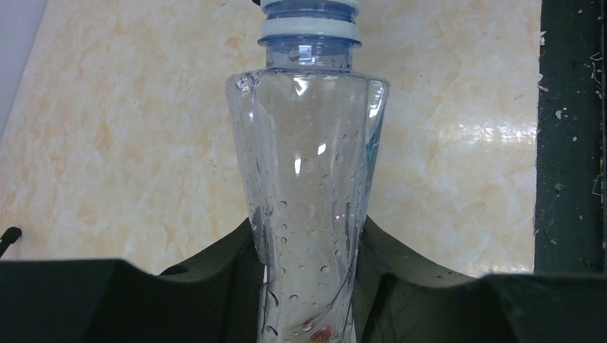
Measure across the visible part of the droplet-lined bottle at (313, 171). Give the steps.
Physical size ≈ 4.1 cm
Opposite edges: (241, 171), (372, 171)
Size in the image = 372 − 241 = 131 px
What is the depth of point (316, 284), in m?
0.10
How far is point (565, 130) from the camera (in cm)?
20.7
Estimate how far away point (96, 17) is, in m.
0.46
